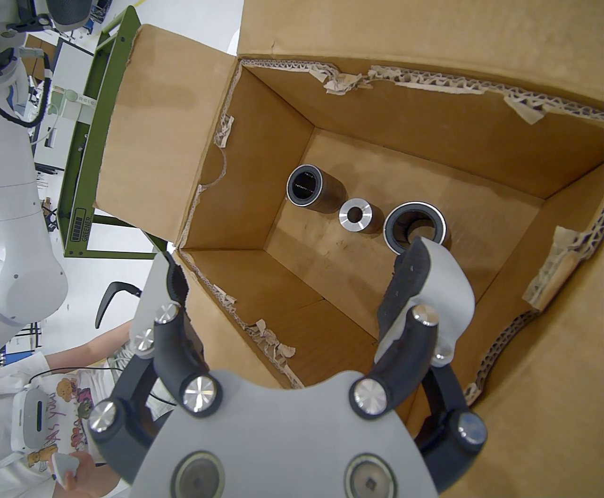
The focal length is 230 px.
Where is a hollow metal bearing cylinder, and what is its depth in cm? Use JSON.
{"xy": [323, 187], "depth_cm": 25.5}
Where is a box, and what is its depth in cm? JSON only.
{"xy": [470, 109], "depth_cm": 12.4}
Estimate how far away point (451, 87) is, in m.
0.115
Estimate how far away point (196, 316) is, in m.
0.240
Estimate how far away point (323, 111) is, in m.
0.257
